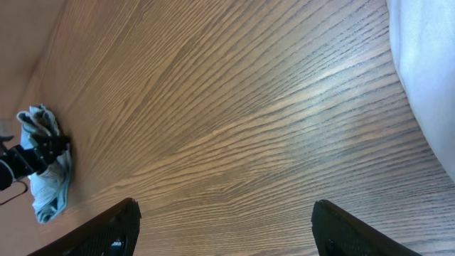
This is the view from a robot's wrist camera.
Prompt: How much distance separates the camera from the white cloth @ column 426, row 64?
Response: 15.4 centimetres

Prompt: How far do I shift left or right to line up with the white cloth @ column 426, row 64?
Response: 13.6 centimetres right

Prompt: camera view, up or down, to get the fingers pointed at the white cloth @ column 426, row 64
Response: up

